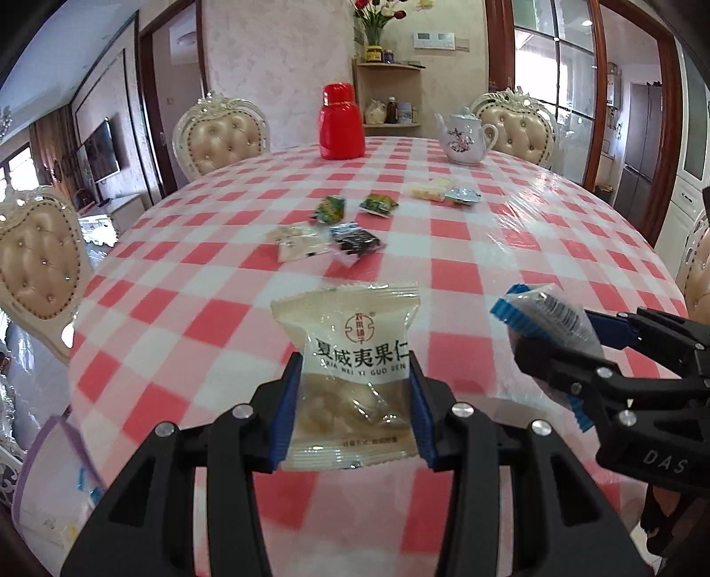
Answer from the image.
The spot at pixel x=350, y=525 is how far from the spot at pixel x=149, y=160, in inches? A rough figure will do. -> roughly 119 inches
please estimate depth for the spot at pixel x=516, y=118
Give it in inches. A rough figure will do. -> The depth is 42 inches.
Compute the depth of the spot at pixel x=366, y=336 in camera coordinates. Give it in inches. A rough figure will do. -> The spot at pixel x=366, y=336 sits about 4 inches away.
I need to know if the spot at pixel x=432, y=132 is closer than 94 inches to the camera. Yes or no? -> yes
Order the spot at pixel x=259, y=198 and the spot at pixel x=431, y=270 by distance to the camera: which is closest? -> The spot at pixel x=431, y=270 is closest.
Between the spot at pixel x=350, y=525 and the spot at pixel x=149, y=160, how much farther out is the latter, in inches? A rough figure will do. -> Roughly 70 inches.
